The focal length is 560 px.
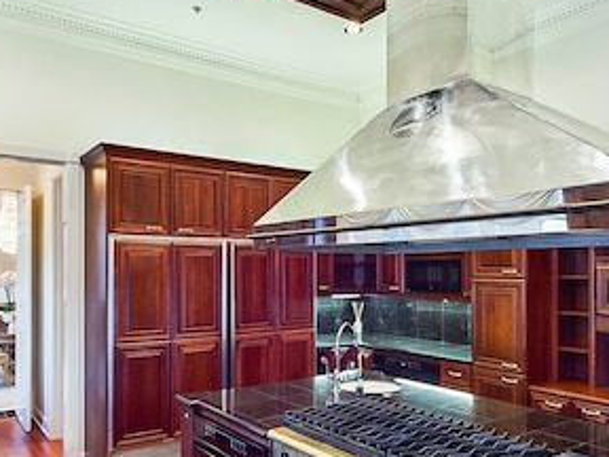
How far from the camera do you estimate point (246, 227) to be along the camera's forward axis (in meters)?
4.59

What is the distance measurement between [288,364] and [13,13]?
3.36 meters

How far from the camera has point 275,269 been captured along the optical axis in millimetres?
4667

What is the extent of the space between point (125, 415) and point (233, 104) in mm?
2913

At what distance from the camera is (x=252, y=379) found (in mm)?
4469

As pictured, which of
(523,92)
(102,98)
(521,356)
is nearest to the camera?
(523,92)

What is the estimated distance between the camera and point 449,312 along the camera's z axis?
16.6ft

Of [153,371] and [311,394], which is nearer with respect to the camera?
[311,394]

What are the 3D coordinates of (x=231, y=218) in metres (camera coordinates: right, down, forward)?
(-0.58, -0.05, 4.50)

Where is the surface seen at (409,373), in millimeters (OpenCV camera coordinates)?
(967, 1357, 5061)

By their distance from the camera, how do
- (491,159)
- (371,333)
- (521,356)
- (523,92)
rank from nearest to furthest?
(491,159), (523,92), (521,356), (371,333)

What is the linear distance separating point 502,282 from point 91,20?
3596mm

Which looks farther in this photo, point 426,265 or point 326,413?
point 426,265

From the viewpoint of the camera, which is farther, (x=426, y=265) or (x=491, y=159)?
(x=426, y=265)

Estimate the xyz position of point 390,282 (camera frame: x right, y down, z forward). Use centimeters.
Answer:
(80, 52, 518)

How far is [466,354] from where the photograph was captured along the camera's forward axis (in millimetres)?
4584

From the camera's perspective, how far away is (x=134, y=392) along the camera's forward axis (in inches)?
155

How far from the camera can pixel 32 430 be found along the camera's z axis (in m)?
5.26

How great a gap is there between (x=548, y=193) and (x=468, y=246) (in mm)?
1065

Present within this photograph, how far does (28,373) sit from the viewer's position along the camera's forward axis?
5.48 metres

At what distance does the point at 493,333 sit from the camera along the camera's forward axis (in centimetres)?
393

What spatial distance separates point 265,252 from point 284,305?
496 millimetres

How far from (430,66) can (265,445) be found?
1.55 meters
